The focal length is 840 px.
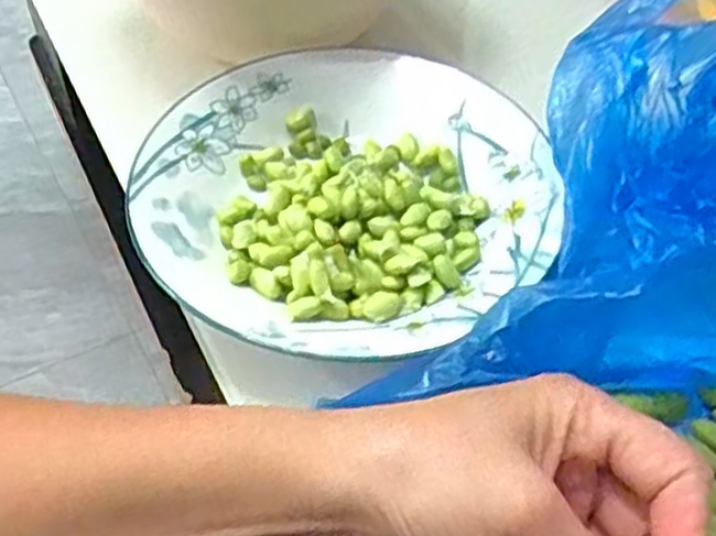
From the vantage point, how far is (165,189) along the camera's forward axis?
1.266 feet

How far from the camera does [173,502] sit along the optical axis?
0.239m

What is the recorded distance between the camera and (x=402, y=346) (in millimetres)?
333

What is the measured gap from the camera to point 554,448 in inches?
9.33

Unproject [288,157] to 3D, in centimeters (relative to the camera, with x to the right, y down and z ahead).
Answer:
(-3.5, -5.5, 42.2)

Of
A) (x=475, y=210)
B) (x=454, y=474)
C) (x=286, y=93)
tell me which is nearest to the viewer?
(x=454, y=474)

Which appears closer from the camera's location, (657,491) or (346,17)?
(657,491)

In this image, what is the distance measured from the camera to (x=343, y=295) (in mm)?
354

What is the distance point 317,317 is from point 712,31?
0.659 ft

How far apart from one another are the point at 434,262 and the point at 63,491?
0.185 meters

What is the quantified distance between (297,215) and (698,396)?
0.186m

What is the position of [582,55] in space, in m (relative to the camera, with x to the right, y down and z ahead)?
(0.097, -0.092, 0.368)

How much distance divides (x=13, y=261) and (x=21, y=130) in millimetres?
208

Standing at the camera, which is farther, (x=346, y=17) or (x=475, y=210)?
(x=346, y=17)

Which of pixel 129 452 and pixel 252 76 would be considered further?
pixel 252 76

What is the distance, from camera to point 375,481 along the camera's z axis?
0.225m

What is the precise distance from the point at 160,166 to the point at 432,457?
8.86 inches

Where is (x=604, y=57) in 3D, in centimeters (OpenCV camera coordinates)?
(10.4, -8.9, 35.9)

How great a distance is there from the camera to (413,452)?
0.740 ft

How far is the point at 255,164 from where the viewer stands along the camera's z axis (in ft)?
1.358

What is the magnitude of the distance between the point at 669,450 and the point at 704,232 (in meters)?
0.150

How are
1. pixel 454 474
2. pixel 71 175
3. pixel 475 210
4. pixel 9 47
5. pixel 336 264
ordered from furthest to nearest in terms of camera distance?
pixel 9 47
pixel 71 175
pixel 475 210
pixel 336 264
pixel 454 474

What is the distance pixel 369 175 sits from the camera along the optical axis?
40.4 cm
